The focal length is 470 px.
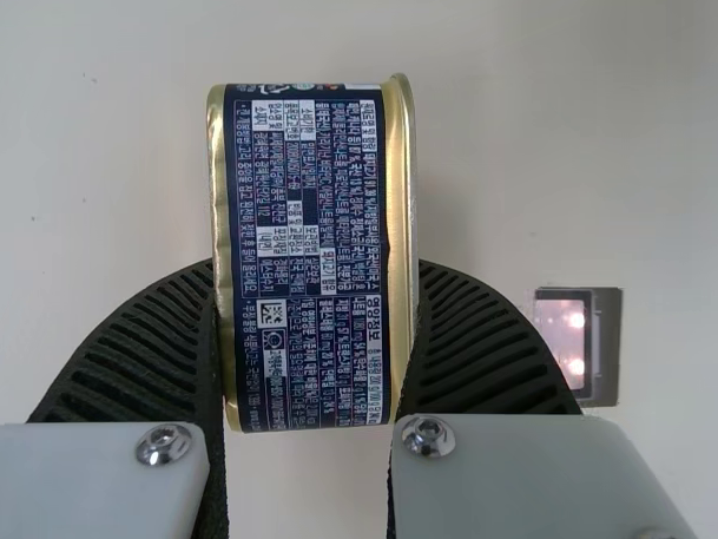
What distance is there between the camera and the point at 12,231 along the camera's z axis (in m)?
0.185

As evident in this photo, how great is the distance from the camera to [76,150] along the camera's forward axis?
0.189 m

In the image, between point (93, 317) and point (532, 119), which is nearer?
point (93, 317)

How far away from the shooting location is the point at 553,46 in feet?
0.764

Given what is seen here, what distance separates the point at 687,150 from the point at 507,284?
130mm

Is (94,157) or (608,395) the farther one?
(608,395)

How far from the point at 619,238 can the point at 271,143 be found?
0.212m

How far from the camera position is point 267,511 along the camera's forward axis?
21.0cm

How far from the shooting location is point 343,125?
0.333 ft

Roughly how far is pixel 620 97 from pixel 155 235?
241 mm

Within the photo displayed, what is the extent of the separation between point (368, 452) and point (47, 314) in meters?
0.152

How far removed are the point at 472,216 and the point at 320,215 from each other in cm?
14.0

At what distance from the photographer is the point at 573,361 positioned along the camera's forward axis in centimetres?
24.2

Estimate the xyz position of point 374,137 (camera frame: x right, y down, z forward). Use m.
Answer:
(0.003, -0.029, 0.102)

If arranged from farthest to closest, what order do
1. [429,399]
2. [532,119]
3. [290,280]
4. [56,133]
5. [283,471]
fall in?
[532,119]
[283,471]
[56,133]
[290,280]
[429,399]

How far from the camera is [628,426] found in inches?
9.77

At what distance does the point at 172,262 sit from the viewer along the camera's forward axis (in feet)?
0.648

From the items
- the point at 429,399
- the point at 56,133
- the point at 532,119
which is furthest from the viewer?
the point at 532,119

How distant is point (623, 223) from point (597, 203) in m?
0.019

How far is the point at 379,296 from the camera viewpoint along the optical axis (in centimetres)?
10.5

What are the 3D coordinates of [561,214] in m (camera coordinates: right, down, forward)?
(0.103, -0.028, 0.236)

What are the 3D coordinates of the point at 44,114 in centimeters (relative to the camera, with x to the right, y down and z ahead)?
(-12.8, -6.3, 18.6)

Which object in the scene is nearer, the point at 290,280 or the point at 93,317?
the point at 290,280
